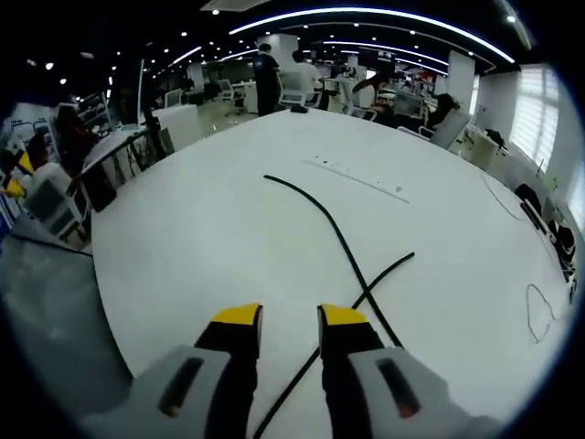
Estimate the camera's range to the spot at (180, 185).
about 43.1 cm

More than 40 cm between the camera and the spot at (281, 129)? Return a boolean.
true

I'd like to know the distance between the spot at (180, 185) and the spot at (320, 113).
about 79.2 cm

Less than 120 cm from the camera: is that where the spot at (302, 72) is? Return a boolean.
false

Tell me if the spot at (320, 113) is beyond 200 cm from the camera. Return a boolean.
false

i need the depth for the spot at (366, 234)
about 30.3 cm

